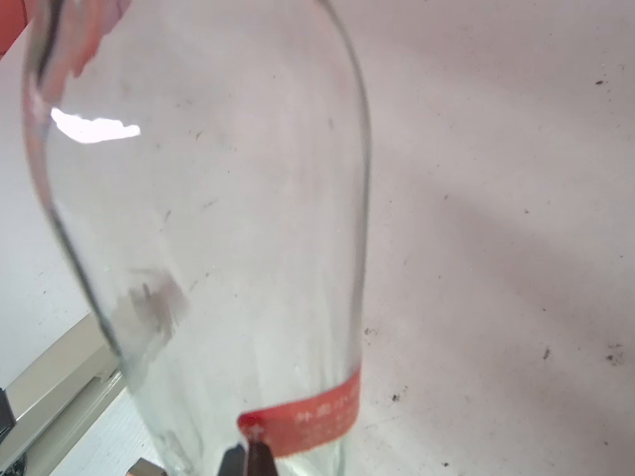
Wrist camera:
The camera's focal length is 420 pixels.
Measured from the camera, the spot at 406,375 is 8.4in away.
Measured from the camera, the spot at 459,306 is 8.6in away.
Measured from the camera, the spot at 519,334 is 8.2in away.
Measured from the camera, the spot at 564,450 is 7.5in away.
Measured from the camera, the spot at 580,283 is 8.3in away.
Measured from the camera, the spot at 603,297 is 8.1in away.
